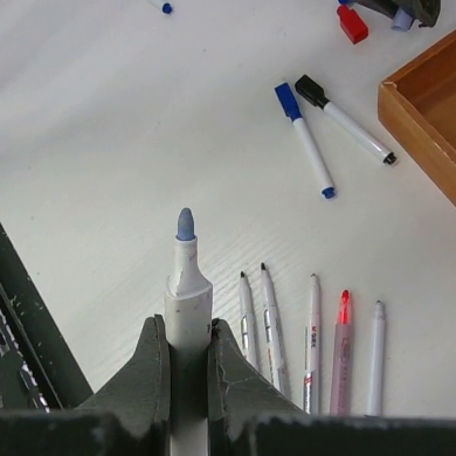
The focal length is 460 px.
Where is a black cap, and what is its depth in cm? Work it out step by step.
Location: (309, 89)
Opposite edges: (298, 81), (327, 103)
Size in the image = √((327 − 298)² + (103 − 81)²) = 36 px
Physical size ≈ 3.1 cm
Distance from the camera = focal length × physical size / size in the image = 460 × 3.1 / 36 = 39.6 cm
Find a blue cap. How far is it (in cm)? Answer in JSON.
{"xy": [285, 95], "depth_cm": 37.4}
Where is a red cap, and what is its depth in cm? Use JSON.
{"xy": [356, 28], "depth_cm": 36.7}
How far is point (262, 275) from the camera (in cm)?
35.5
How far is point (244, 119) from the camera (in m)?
0.40
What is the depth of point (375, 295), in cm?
32.6
